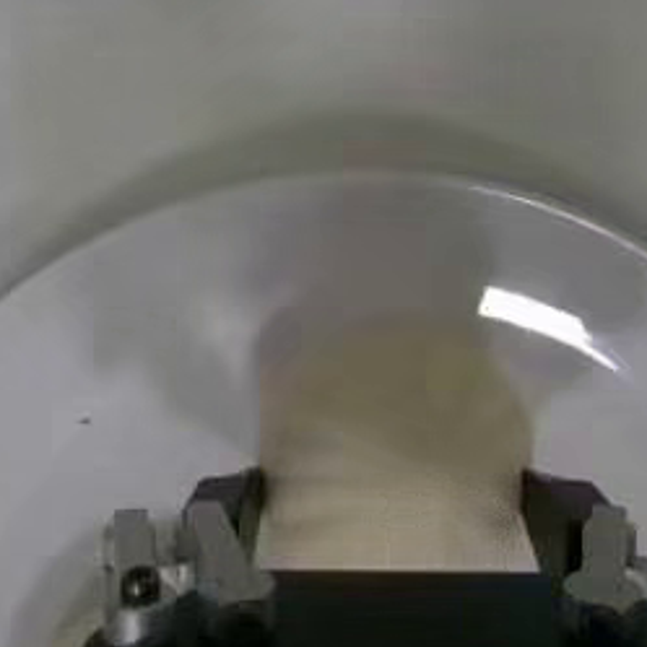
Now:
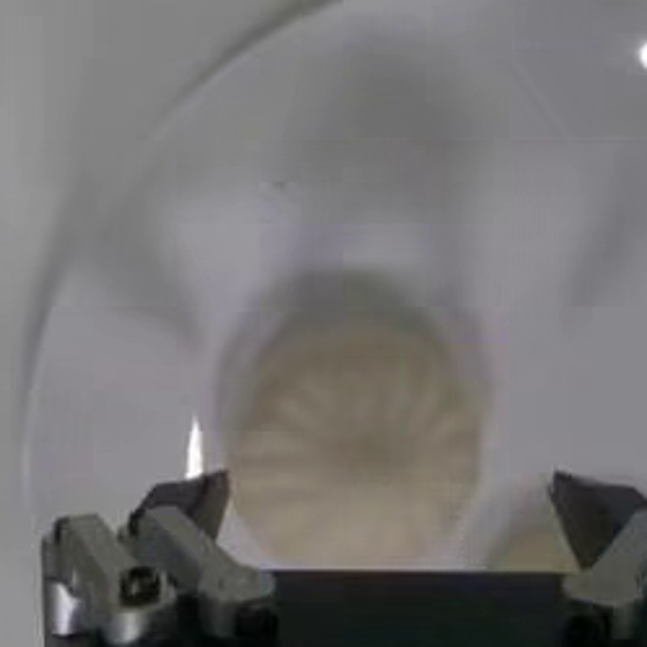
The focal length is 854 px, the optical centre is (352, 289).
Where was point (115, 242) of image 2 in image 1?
out of view
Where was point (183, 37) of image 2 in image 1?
out of view
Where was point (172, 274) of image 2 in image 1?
out of view
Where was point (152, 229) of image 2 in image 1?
out of view
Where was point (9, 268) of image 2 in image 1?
out of view
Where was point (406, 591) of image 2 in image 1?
on the gripper
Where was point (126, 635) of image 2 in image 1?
on the gripper
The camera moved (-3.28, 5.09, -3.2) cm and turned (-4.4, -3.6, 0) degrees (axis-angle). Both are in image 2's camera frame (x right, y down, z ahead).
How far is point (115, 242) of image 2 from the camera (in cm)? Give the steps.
Same point in image 1: out of view, so can't triangulate
Depth ≈ 26.2 cm
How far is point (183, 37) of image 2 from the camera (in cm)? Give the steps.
Same point in image 1: out of view, so can't triangulate
Depth ≈ 28.2 cm
